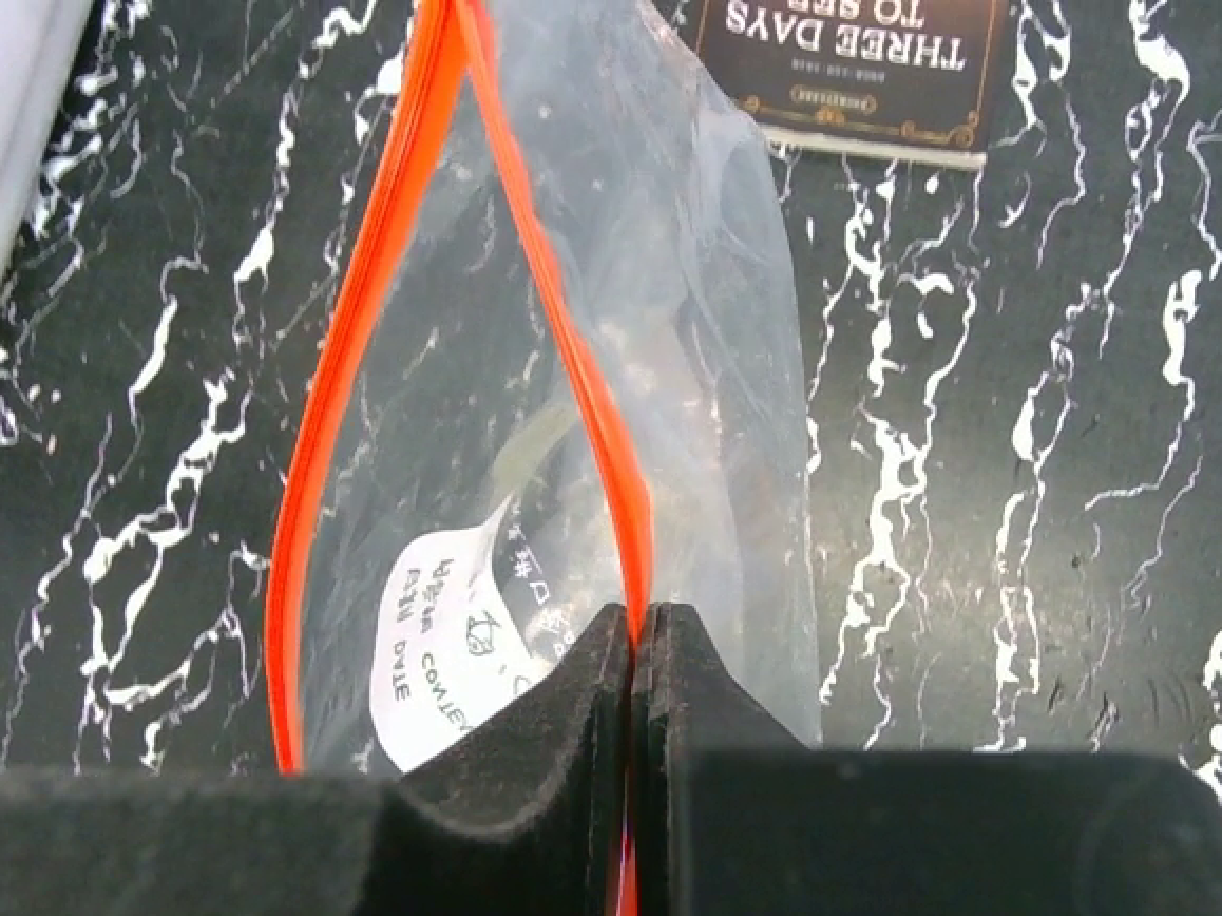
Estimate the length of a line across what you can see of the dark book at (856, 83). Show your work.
Physical size ≈ 12.7 cm
Endpoints: (718, 83), (995, 83)
Size in the image = 995 − 718 = 277 px
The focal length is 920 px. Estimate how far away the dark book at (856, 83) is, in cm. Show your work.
Distance = focal length × physical size / size in the image = 920 × 12.7 / 277 = 42.2 cm
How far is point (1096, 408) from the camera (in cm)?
39.8
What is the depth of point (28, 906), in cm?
3.1
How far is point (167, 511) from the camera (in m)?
0.426
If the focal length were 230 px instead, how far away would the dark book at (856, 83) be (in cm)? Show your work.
Distance = focal length × physical size / size in the image = 230 × 12.7 / 277 = 10.5 cm
